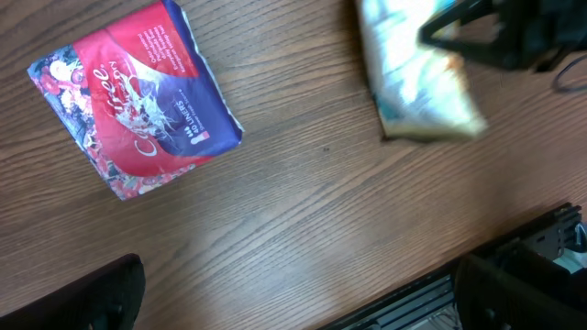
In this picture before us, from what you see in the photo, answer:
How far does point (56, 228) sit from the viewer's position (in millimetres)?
298

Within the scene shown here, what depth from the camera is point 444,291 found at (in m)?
0.450

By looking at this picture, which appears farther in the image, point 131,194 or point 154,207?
point 154,207

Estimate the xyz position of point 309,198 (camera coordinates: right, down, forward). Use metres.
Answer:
(0.018, 0.040, 0.363)

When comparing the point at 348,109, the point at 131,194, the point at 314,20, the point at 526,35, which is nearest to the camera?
the point at 526,35

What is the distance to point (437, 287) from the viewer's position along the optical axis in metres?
0.445

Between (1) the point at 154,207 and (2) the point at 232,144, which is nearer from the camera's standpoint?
(2) the point at 232,144

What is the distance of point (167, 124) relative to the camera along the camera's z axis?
0.245 metres

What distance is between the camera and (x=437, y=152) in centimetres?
39.4

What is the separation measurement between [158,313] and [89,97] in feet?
0.849

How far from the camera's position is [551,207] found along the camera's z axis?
47.9 centimetres

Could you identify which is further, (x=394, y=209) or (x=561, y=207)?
(x=561, y=207)

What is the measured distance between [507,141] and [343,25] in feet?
0.965

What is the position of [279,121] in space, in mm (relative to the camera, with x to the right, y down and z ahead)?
(-17, -49, 329)

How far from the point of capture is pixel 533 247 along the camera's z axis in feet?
1.514

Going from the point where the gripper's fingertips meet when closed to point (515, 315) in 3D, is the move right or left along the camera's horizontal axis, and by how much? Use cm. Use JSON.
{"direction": "right", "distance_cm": 4.9}

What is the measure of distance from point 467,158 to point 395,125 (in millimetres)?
144

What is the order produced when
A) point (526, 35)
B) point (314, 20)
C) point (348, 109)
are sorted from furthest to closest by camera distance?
point (348, 109), point (314, 20), point (526, 35)

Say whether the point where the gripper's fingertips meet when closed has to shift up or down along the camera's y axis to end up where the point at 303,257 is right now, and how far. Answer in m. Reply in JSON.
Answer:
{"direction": "down", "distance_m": 0.083}

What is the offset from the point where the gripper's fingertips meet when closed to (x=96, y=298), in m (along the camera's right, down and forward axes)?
(-0.049, 0.000, -0.020)

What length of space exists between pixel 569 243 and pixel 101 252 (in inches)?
26.64

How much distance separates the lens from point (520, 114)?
41.3 centimetres

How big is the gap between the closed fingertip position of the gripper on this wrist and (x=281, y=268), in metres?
0.299

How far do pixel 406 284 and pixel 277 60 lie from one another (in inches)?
14.39

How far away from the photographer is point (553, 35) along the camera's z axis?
0.195 m

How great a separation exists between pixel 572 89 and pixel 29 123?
66.6 centimetres

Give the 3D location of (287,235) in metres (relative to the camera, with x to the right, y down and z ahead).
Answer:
(-0.008, 0.086, 0.368)
